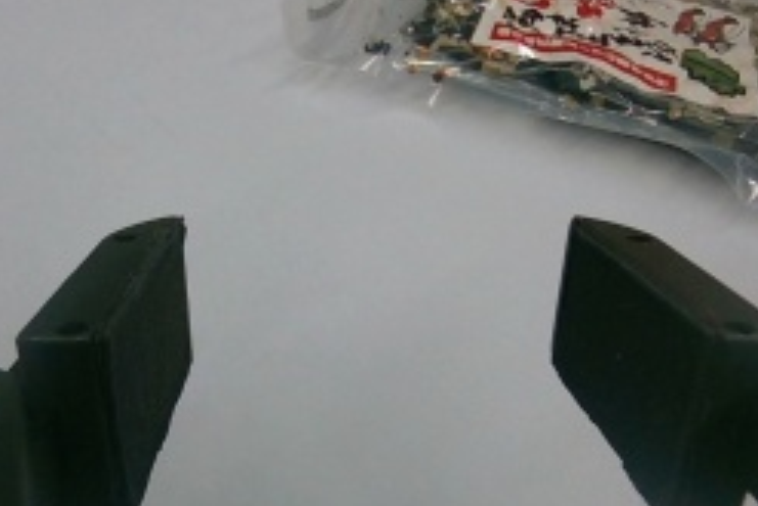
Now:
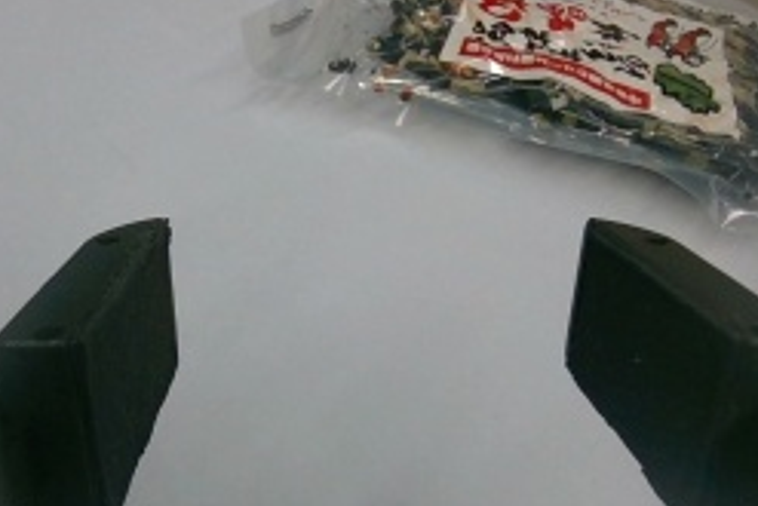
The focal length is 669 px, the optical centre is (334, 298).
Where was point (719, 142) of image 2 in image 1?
[745, 123]
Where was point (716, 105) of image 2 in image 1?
[742, 89]
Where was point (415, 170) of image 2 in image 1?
[447, 146]
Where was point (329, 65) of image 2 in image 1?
[365, 47]
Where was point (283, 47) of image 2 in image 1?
[320, 30]
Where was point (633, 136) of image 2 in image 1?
[660, 116]
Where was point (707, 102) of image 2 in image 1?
[733, 86]
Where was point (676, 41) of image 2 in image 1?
[703, 28]
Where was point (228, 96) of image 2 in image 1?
[267, 76]
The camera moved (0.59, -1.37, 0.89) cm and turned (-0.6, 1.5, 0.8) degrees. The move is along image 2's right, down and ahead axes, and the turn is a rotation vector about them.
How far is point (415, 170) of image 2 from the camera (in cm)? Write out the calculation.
Match in image 1: (447, 146)
Lens distortion: small
Without the rotation = (447, 146) rotated by (0.6, -1.5, -0.8) degrees = (427, 138)
Parallax in y = 138 - 170 = -32 px
Pixels from centre = 138 - 298 = -160 px
Depth = (focal length * move down - pixels from centre * move ahead) / parallax = (669 * (-1.37) - (-160) * 0.89) / (-32) = (-916.53 - (-142.4)) / (-32) = -774.13 / (-32) = 24.2 cm
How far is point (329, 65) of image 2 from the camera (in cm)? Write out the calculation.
Match in image 1: (365, 47)
Lens distortion: small
Without the rotation = (365, 47) rotated by (0.6, -1.5, -0.8) degrees = (344, 39)
Parallax in y = 39 - 65 = -26 px
Pixels from centre = 39 - 298 = -259 px
Depth = (focal length * move down - pixels from centre * move ahead) / parallax = (669 * (-1.37) - (-259) * 0.89) / (-26) = (-916.53 - (-230.51)) / (-26) = -686.02 / (-26) = 26.4 cm
